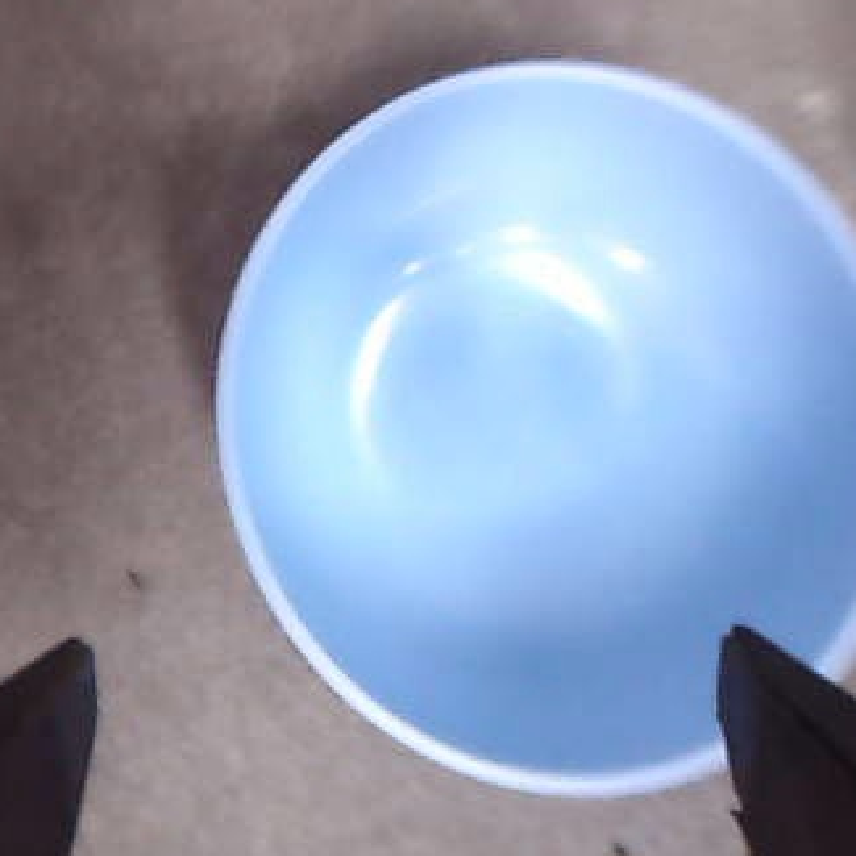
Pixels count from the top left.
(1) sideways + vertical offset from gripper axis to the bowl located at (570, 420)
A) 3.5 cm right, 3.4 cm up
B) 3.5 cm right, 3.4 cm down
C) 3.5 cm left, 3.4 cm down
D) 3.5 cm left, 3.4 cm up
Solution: B
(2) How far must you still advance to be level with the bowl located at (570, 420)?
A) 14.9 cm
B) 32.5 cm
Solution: A
